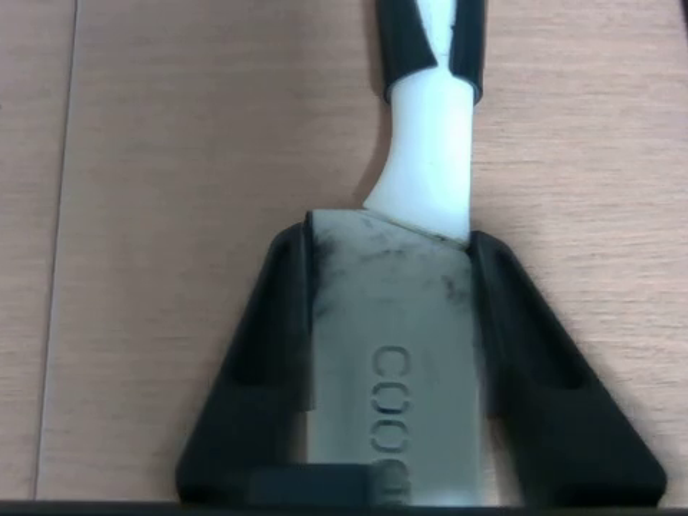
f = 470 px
pixel (63, 122) z distance from camera:
0.145 m
depth to pixel (146, 204):
0.138 m
direct distance the knife at (429, 144)–pixel (113, 50):
0.106 m
nearer item, the knife at (429, 144) vs pixel (113, 50):
the knife at (429, 144)
range pixel (641, 308) to pixel (255, 263):
0.113 m
